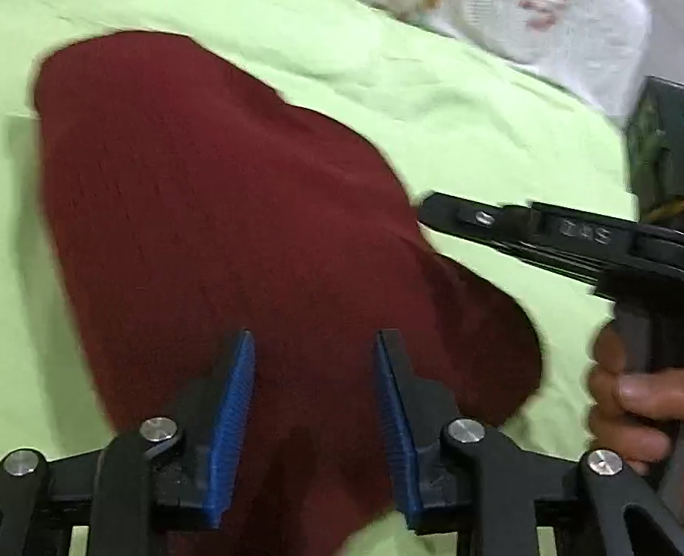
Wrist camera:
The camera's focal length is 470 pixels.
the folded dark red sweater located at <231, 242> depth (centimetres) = 16.1
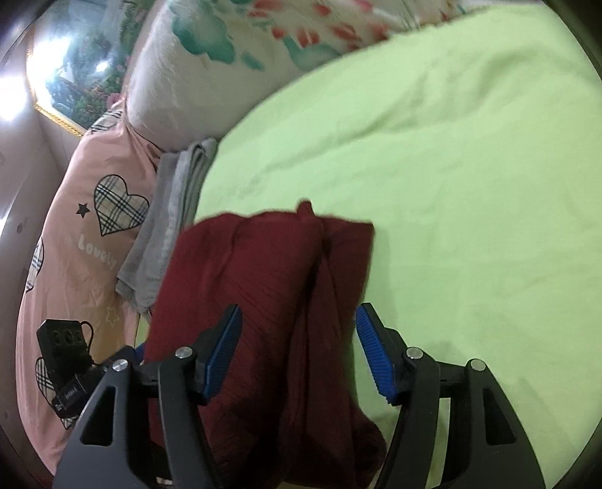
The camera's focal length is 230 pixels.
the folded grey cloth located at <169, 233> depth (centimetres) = 48.5
